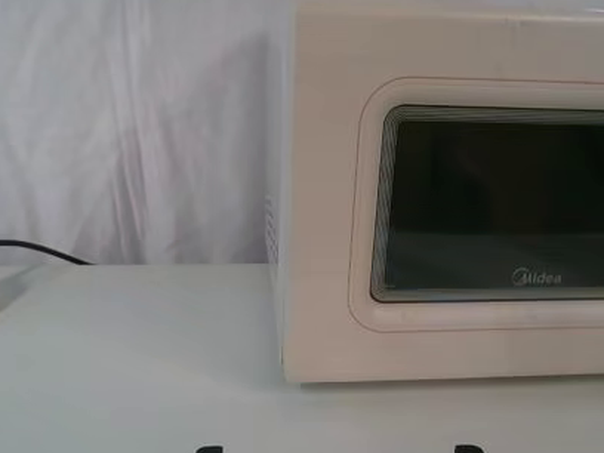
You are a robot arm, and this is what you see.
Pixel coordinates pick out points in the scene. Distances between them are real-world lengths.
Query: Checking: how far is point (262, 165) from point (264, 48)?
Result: It comes to 5.0 in.
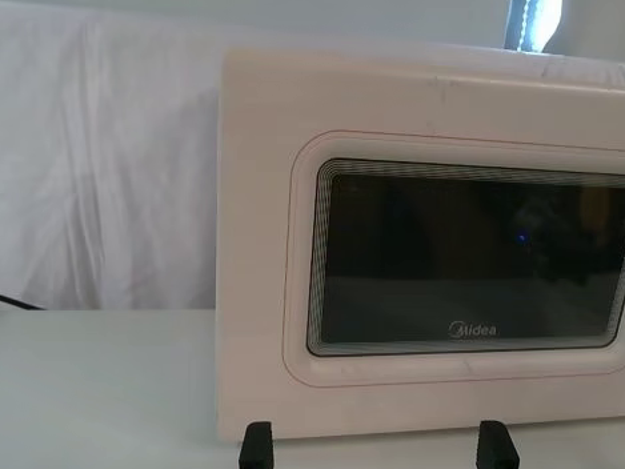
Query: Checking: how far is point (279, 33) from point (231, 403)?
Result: It comes to 17.0 in.
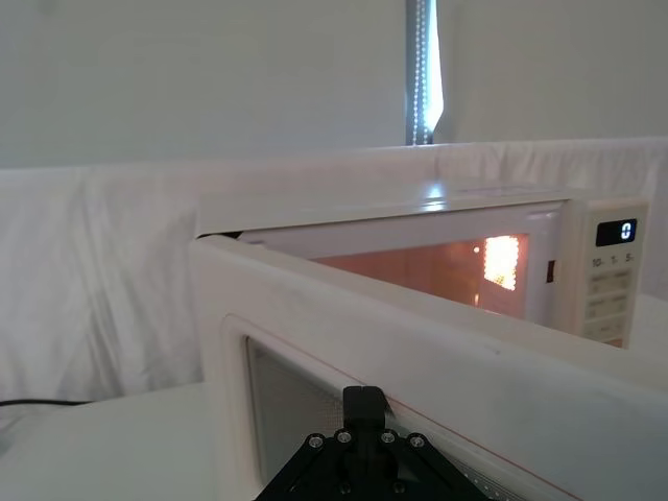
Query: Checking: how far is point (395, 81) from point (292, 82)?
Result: It comes to 8.9 in.
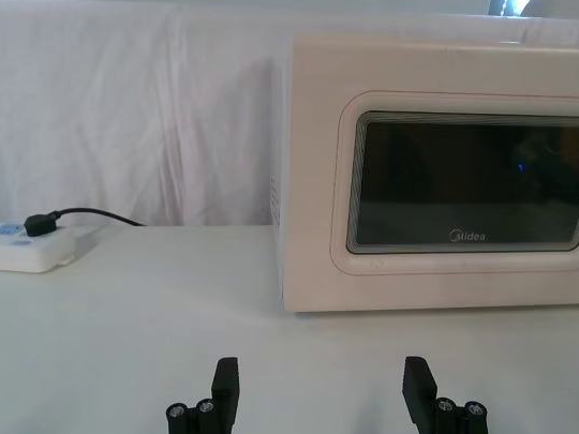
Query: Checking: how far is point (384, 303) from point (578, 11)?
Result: It comes to 33.8 in.
